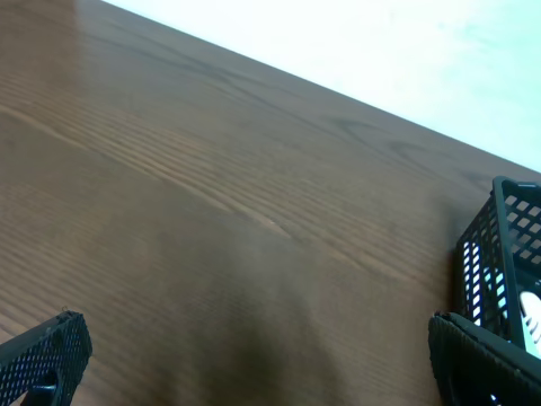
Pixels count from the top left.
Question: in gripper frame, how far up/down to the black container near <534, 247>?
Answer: down 0.129 m

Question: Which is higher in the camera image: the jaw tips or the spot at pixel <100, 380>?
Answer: the jaw tips

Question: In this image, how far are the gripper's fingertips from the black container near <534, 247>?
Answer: 0.391 m

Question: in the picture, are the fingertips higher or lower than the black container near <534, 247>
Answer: lower

